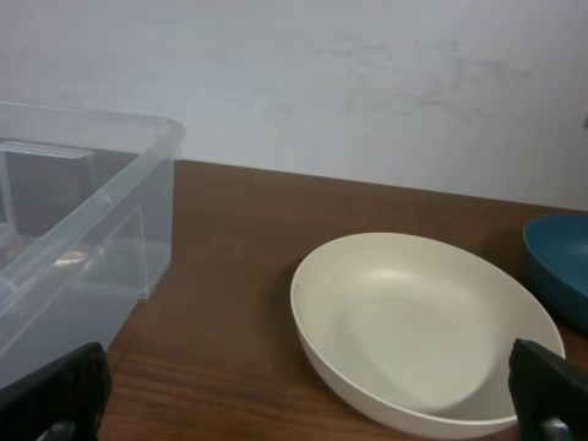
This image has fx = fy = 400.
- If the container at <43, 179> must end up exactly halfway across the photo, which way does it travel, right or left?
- right
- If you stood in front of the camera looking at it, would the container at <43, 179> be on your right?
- yes
